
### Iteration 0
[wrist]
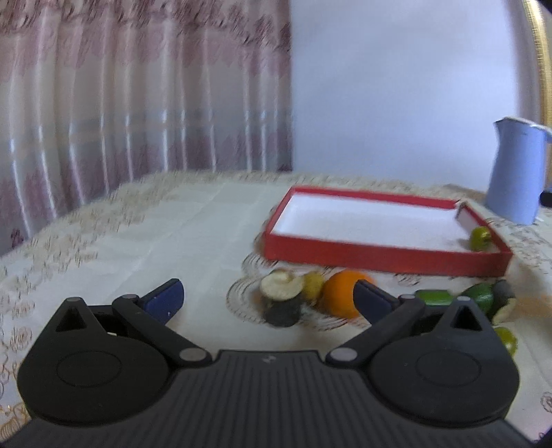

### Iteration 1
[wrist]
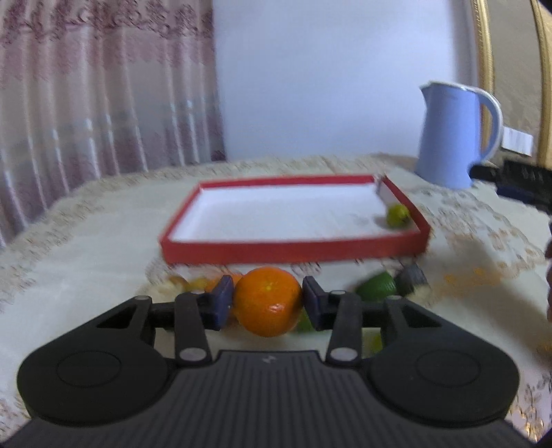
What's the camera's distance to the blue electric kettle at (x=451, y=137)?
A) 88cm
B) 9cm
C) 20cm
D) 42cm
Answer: D
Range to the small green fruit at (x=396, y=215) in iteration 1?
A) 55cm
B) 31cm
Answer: B
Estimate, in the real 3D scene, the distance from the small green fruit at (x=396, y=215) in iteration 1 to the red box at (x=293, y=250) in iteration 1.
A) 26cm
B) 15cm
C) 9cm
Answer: B
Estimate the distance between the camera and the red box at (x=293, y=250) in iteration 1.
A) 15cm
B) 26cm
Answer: B
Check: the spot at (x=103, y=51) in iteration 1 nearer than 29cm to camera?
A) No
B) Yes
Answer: A
